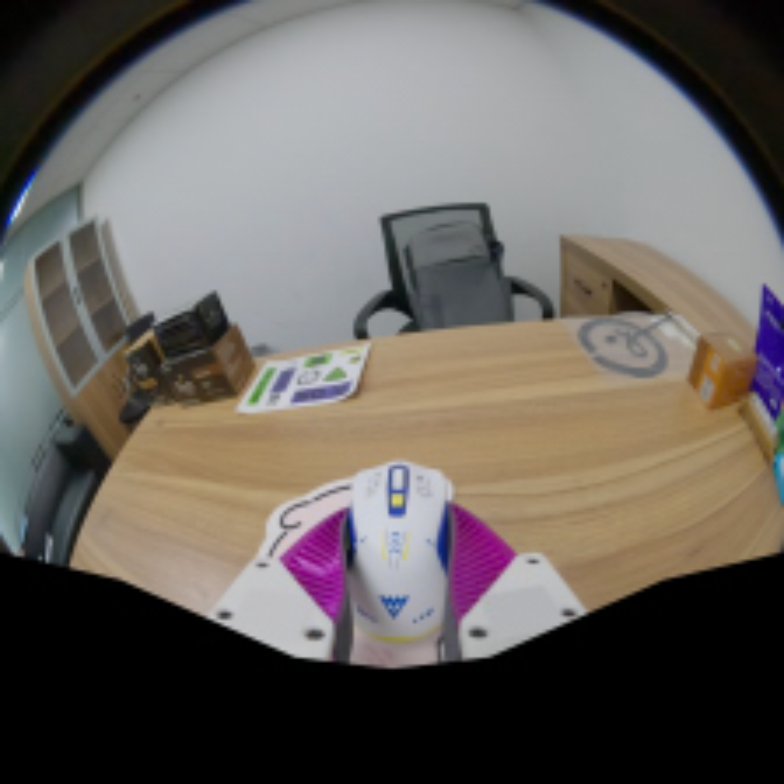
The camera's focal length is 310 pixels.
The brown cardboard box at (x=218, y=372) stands 3.3 inches high.
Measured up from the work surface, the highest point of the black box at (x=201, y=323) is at 6.3 inches.
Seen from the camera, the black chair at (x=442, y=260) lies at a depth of 37.4 inches.
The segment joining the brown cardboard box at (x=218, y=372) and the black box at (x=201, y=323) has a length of 3.5 inches.
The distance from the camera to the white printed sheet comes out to 18.0 inches.
